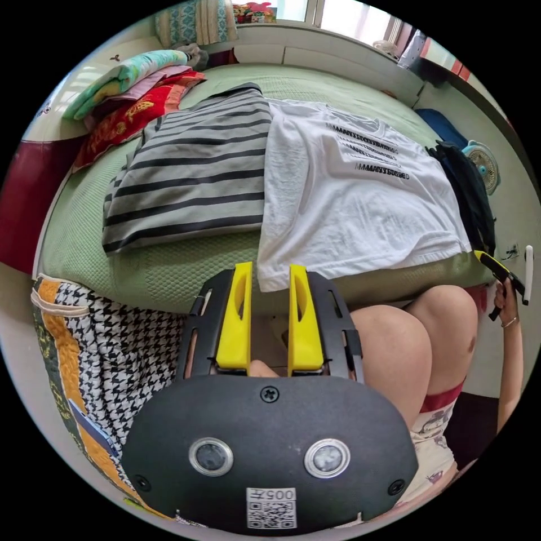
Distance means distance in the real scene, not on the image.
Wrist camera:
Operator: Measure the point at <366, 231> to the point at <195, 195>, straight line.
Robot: About 12.1 in
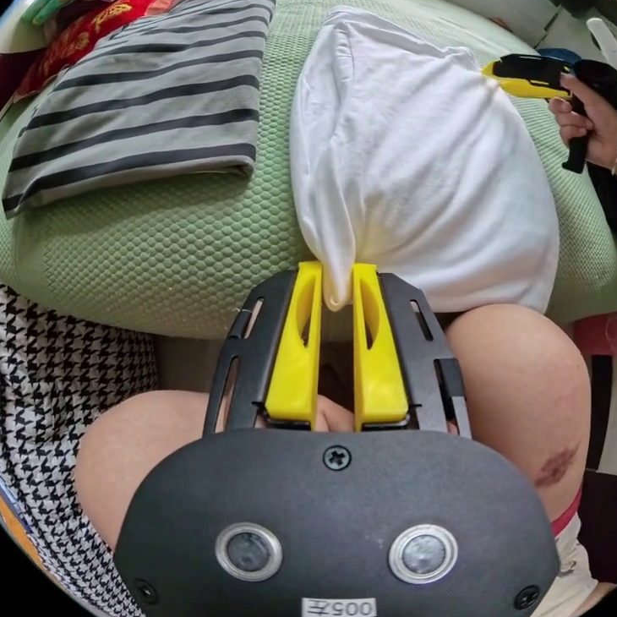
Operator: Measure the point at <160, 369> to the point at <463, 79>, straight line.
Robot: About 40.2 in
